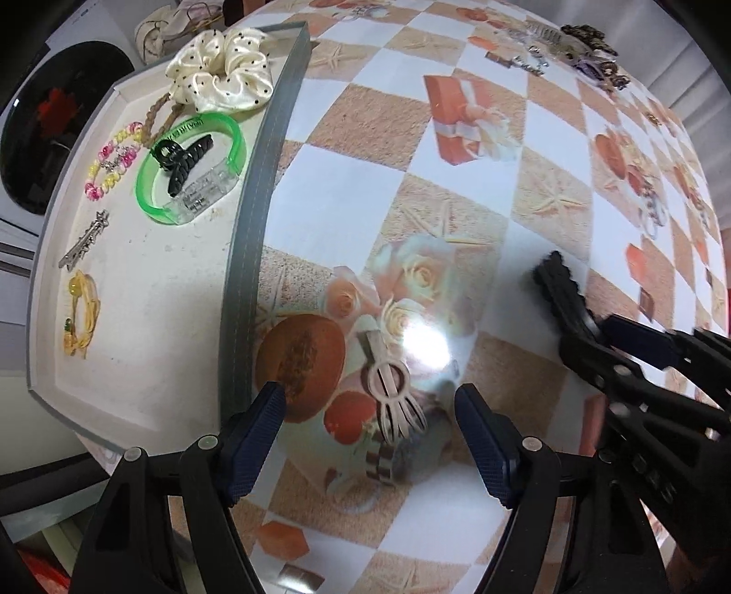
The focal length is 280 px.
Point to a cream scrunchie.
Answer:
(219,73)

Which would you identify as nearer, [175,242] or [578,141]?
[175,242]

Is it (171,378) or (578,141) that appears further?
(578,141)

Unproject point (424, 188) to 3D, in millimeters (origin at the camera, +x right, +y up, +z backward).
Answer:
(30, 67, -141)

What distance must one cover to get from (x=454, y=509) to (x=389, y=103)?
248 mm

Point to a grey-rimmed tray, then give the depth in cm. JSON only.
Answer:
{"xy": [246, 237], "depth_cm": 11.4}

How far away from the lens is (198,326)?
0.416ft

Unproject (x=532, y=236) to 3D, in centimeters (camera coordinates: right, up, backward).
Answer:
(9.4, 4.3, -13.9)

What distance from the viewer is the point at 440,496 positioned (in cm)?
12.1

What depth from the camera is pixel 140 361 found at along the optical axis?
0.403 ft

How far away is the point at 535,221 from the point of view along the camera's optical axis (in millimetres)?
140

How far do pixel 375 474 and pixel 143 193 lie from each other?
213mm

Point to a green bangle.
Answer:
(192, 173)

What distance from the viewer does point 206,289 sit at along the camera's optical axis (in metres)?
0.129

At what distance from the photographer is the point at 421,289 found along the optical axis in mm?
134

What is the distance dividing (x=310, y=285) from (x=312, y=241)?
23 mm

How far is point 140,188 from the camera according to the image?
0.402ft

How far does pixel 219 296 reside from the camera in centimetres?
12.9
